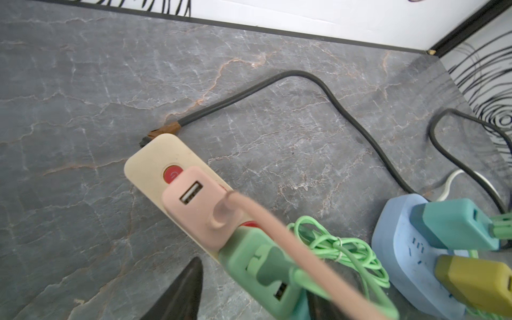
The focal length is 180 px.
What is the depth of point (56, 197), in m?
0.14
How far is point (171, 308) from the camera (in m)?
0.06
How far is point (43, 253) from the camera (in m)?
0.12
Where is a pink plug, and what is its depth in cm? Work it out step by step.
Location: (192, 195)
Opposite edges: (173, 180), (231, 234)
Apparent size = sqrt((231 - 173)^2 + (234 - 180)^2) = 79 px
True size: about 4.0 cm
Distance = focal length * true size / apparent size = 180 * 4.0 / 79 = 9.1 cm
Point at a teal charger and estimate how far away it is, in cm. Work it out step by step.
Location: (452, 223)
Opposite edges: (454, 249), (455, 199)
Apparent size = sqrt((455 - 454)^2 + (249 - 199)^2) = 50 px
True size: about 4.7 cm
Distance = focal length * true size / apparent size = 180 * 4.7 / 50 = 16.9 cm
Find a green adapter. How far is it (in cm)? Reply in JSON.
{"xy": [278, 295], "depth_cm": 8.9}
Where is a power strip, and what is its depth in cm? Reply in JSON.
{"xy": [406, 255], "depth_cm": 17.9}
